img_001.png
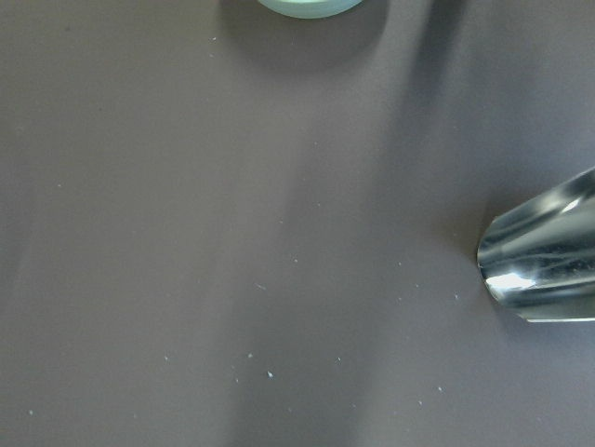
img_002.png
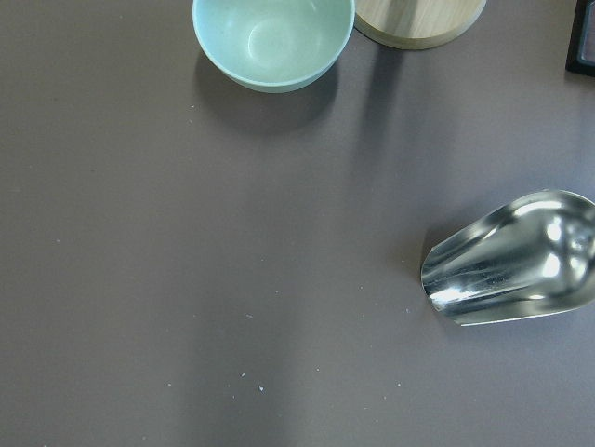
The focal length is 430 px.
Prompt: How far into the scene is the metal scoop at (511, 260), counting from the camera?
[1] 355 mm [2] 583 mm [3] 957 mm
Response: 1

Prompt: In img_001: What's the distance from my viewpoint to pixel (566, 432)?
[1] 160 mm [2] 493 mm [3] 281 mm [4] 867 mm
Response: 3

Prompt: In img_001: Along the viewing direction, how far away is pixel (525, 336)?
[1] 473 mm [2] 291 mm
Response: 2

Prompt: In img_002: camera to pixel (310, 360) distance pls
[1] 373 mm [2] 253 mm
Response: 1

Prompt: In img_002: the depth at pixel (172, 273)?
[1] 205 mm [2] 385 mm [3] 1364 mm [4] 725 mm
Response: 2

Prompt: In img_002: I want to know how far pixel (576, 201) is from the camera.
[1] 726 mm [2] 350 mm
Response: 2

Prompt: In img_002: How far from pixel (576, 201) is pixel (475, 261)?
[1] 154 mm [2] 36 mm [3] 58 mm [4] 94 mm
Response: 4

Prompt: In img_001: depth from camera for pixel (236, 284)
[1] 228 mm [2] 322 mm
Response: 2

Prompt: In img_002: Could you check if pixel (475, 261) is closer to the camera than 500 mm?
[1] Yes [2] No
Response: 1

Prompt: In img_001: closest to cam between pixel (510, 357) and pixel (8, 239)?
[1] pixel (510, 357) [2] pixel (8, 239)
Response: 1

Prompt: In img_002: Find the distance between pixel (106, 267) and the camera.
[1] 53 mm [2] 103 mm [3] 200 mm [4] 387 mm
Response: 4

